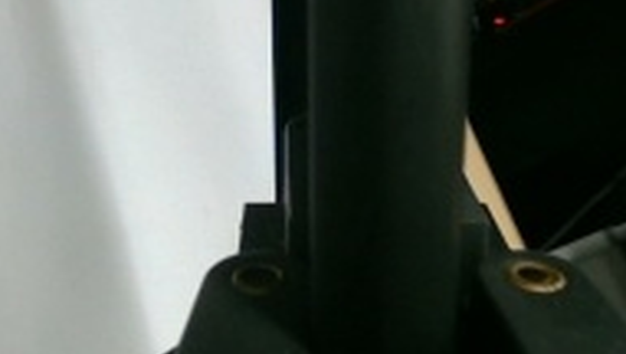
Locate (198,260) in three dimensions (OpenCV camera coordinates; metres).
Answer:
(-0.038, 0.028, 0.239)

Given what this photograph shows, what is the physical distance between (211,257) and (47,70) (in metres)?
0.082

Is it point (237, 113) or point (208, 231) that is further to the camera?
point (237, 113)

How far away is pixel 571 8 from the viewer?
193.1cm

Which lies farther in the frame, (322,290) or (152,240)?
(152,240)

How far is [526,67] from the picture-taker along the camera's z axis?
76.02 inches

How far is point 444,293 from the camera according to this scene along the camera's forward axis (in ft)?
0.211

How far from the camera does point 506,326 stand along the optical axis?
0.222 feet

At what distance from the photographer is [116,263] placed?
0.212 m

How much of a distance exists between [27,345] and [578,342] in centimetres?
15.2

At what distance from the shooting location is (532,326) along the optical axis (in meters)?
0.067

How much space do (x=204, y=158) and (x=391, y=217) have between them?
210 mm

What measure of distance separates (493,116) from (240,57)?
1.677 m

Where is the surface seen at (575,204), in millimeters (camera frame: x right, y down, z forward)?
(672, 69, 1851)

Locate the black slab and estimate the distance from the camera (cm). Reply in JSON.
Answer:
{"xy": [375, 27], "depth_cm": 5.6}

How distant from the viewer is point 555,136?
172.8cm

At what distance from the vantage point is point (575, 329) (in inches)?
2.63

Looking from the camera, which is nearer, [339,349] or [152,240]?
[339,349]
